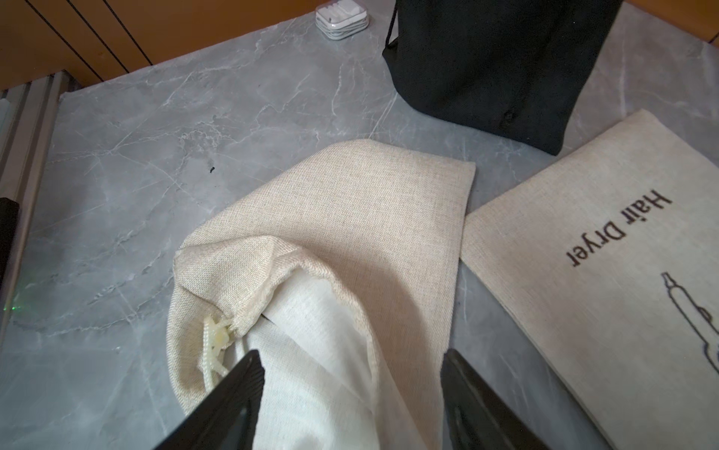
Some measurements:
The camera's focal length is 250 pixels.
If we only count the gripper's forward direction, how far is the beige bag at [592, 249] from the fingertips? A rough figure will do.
Approx. 0.09 m.
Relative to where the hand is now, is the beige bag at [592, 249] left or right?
Right.
